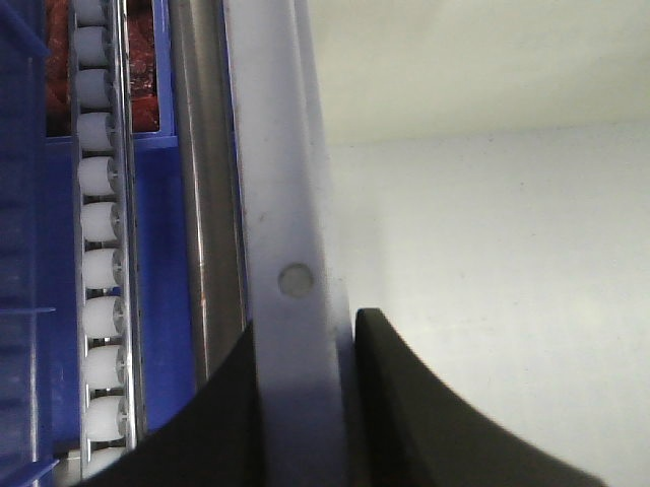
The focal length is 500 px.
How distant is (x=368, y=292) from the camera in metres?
0.31

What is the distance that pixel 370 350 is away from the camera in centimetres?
10.5

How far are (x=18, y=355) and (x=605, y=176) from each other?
15.87 inches

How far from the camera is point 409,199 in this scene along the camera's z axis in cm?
32.5

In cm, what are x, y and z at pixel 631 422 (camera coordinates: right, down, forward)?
(19.4, 12.1, 30.4)

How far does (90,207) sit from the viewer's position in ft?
1.30

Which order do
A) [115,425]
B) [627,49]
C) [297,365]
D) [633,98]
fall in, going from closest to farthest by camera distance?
[297,365] → [627,49] → [633,98] → [115,425]

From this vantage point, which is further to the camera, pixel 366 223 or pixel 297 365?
pixel 366 223

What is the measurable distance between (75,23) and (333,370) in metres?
0.44

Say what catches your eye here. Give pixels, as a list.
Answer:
- bin (163, 274)

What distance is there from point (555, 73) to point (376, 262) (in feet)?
0.48

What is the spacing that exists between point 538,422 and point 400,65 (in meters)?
0.23

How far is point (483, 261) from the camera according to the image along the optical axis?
0.32 meters

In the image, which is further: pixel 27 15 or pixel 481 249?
pixel 27 15

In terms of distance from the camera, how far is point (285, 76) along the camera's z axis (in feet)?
0.34

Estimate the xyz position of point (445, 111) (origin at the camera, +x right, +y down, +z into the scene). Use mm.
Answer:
(80, -66, 297)

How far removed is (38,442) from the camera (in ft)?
1.10

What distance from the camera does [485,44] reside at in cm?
24.1
